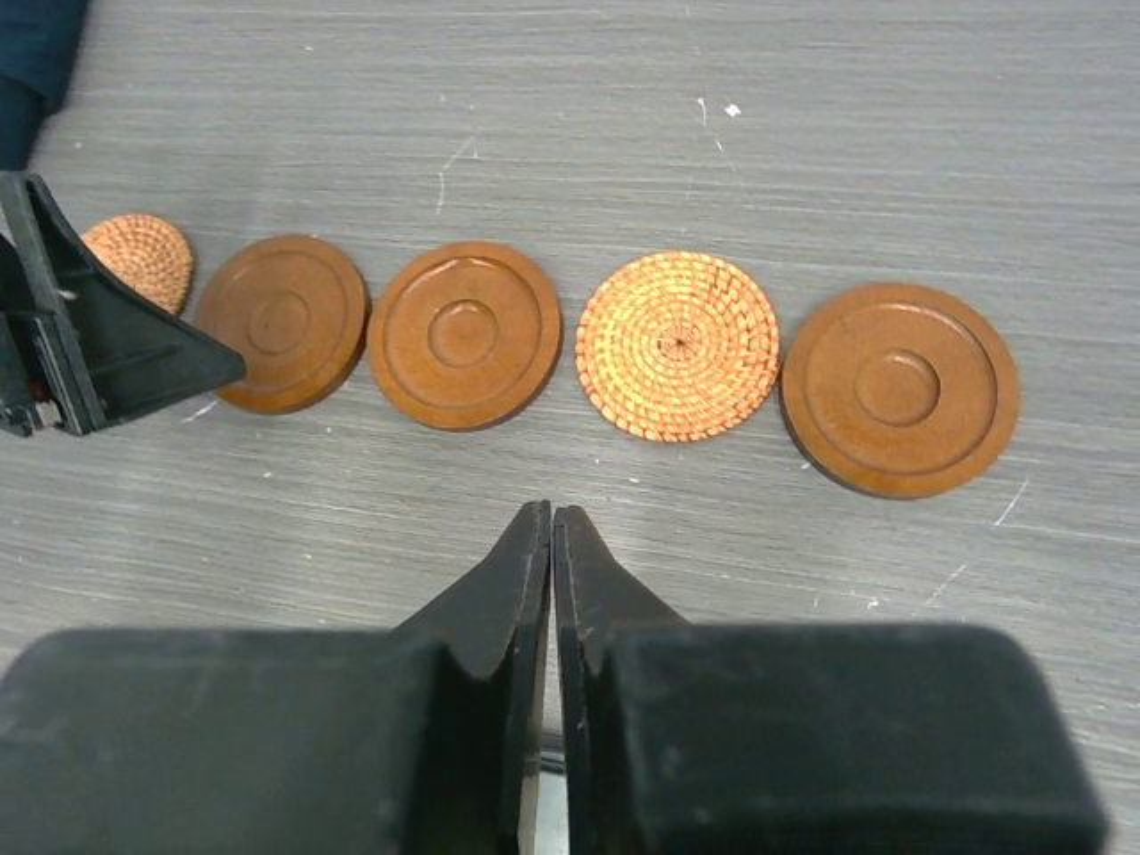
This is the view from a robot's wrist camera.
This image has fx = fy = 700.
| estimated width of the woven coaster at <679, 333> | 4.1 inches |
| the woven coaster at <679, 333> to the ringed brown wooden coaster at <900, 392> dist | 4.4 inches |
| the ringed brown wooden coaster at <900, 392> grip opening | 4.2 inches |
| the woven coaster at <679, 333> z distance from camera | 14.5 inches |
